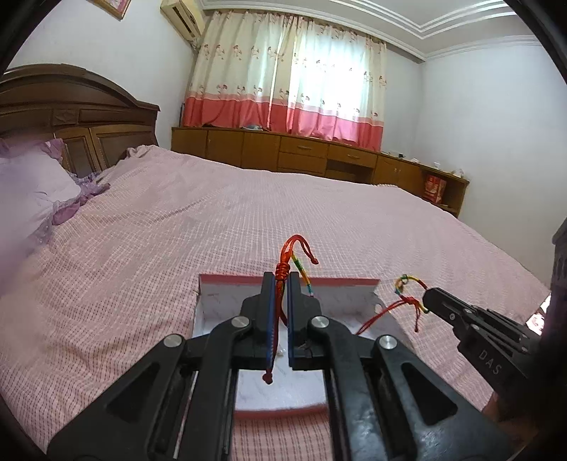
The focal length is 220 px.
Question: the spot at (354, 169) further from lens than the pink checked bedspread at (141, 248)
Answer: yes

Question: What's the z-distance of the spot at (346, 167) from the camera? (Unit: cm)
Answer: 232.8cm

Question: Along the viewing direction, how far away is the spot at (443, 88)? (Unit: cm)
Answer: 174.0cm

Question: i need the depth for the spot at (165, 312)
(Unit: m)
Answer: 0.271m

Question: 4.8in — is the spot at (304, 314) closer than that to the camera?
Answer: yes

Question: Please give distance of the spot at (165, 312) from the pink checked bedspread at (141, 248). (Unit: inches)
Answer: 8.2in

